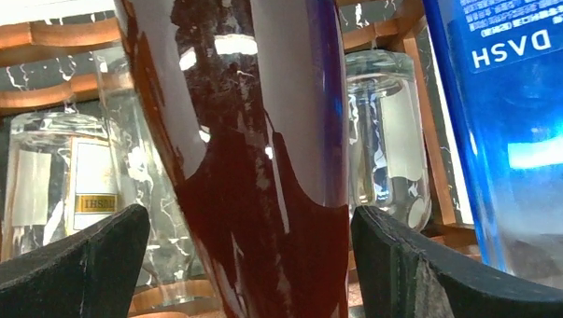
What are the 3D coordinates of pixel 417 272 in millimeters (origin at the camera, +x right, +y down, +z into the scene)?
(29, 24, 87)

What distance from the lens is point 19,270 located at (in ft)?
0.269

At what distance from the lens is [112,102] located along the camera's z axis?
0.347 m

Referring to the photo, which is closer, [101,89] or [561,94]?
[561,94]

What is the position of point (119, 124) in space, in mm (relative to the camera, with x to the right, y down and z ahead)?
(-142, -30, 350)

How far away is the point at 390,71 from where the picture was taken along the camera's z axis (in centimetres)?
34.8

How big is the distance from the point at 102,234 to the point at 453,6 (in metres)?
0.120

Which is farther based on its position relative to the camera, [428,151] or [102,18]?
[102,18]

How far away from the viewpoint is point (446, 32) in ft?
0.402

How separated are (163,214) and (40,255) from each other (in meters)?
0.267

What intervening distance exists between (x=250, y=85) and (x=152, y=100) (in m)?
0.031

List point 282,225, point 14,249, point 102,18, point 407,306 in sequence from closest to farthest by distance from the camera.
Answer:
1. point 407,306
2. point 282,225
3. point 14,249
4. point 102,18

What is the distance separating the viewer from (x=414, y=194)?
1.253 ft

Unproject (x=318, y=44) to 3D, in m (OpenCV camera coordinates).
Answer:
(0.011, -0.033, 0.118)

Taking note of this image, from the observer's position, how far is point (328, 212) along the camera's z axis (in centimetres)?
12.3

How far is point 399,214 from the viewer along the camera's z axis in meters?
0.373

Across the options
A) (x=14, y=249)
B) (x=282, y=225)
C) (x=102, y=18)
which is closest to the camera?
(x=282, y=225)

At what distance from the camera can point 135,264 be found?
133 millimetres

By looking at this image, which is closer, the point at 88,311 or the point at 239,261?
the point at 88,311

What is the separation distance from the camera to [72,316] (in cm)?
9.0

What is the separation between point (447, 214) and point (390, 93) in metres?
0.124

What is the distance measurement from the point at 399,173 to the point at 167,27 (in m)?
0.325

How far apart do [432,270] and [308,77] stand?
6.1 cm
